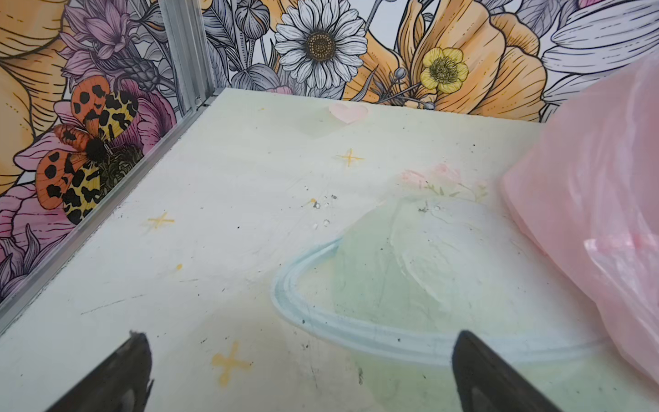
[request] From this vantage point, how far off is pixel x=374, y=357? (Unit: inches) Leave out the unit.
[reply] 7.9
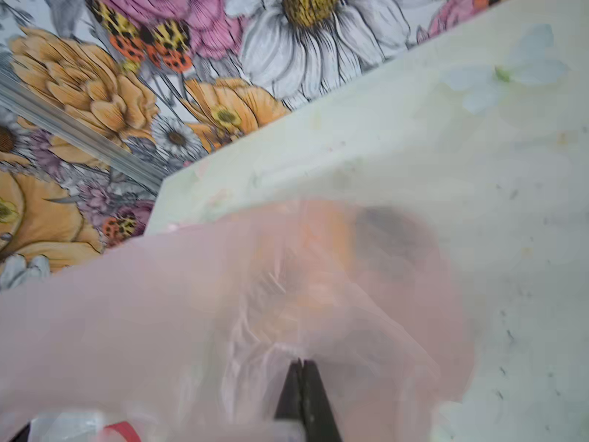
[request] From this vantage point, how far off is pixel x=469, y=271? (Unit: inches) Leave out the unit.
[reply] 8.6
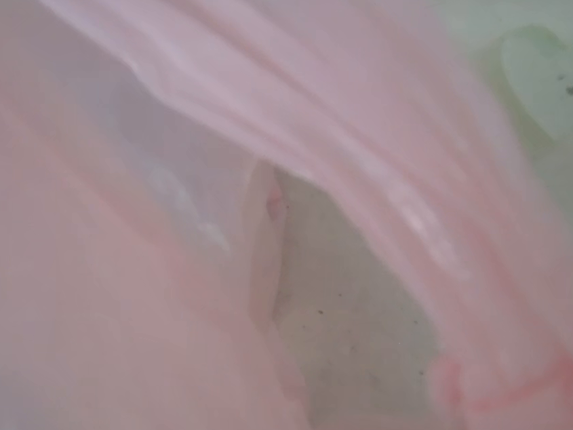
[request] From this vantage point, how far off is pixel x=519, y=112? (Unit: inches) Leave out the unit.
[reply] 5.8
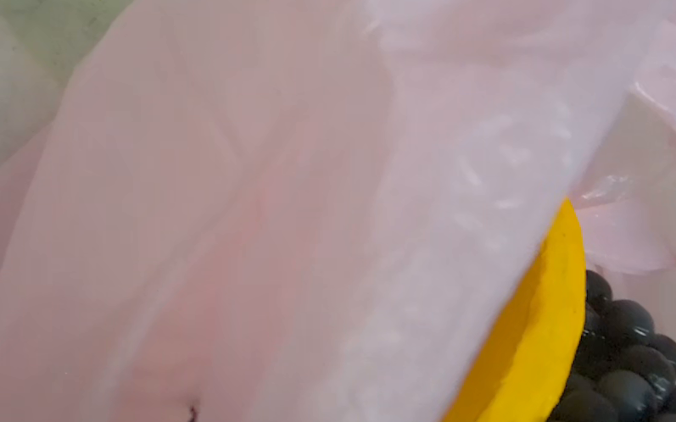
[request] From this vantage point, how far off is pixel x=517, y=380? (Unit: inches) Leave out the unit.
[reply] 8.2
